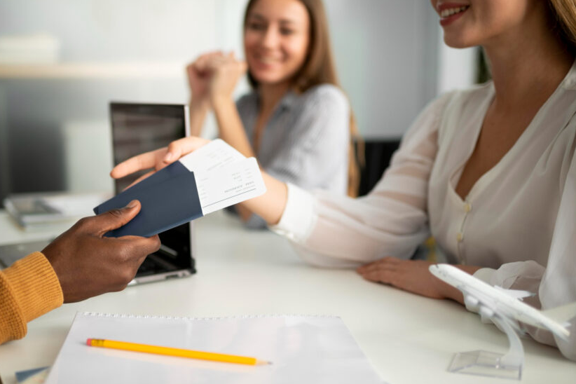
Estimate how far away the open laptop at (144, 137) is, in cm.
102.0
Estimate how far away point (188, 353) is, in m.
0.638
